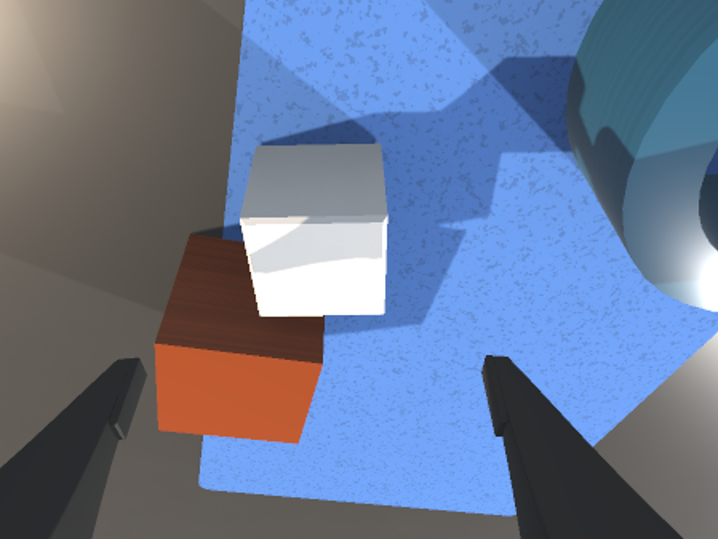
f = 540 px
distance from camera to the cube seen at (x=317, y=229) in millimetres? Digits only.
148
Tell me which of the block seen at (x=232, y=352) and the spot at pixel (x=662, y=391) sits nearer to the lens.
block seen at (x=232, y=352)
I'd like the distance from the camera to the spot at pixel (x=355, y=151). Give it in millimetres. Digits only.
170
Which one is more distant from the lens: the spot at pixel (x=168, y=282) or the spot at pixel (x=520, y=37)?
spot at pixel (x=168, y=282)
Depth of the spot at pixel (x=315, y=83) from the viewer in millimetres? Digits only.
161
what depth is the spot at pixel (x=499, y=53) at
Give it in millimetres. Digits only.
156
What is the Euclidean distance between the block seen at (x=232, y=352) and the cube seen at (x=317, y=229) in millimetres? Digits only.
50
